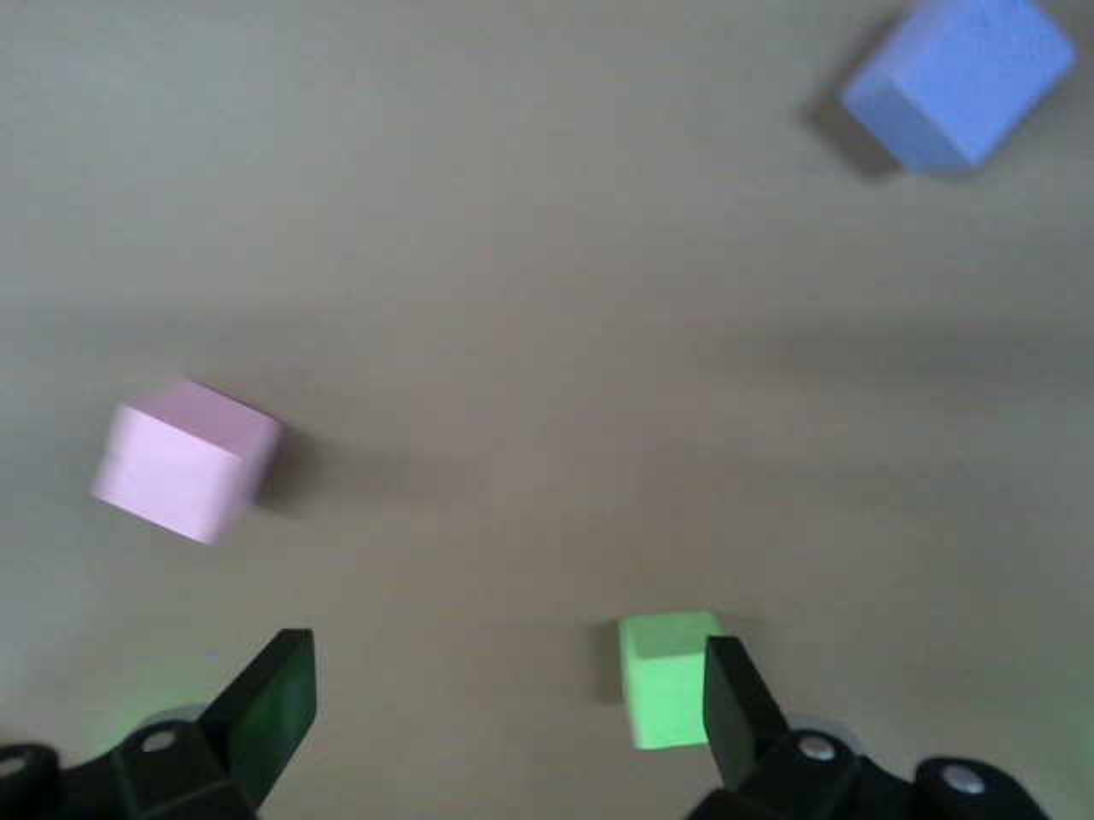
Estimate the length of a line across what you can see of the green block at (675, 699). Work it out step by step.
Physical span ≈ 8.0 cm
Endpoints: (669, 614), (679, 745)
Span in pixels = √((679 − 669)² + (745 − 614)²) = 131 px
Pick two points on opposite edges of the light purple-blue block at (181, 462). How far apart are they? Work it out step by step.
Physical span ≈ 8.1 cm
Endpoints: (156, 523), (212, 391)
Span in pixels = √((212 − 156)² + (523 − 391)²) = 143 px
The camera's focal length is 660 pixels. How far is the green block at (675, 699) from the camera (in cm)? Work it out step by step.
Distance = focal length × physical span ÷ span in pixels = 660 × 8.0 ÷ 131 = 40.3 cm
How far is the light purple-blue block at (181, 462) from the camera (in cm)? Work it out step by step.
Distance = focal length × physical span ÷ span in pixels = 660 × 8.1 ÷ 143 = 37.4 cm
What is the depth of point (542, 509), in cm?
42.8
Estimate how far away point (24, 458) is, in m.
0.42
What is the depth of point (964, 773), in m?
0.10
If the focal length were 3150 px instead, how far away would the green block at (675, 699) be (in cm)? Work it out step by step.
Distance = focal length × physical span ÷ span in pixels = 3150 × 8.0 ÷ 131 = 192.4 cm
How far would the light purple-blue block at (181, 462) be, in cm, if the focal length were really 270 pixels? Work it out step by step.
Distance = focal length × physical span ÷ span in pixels = 270 × 8.1 ÷ 143 = 15.3 cm
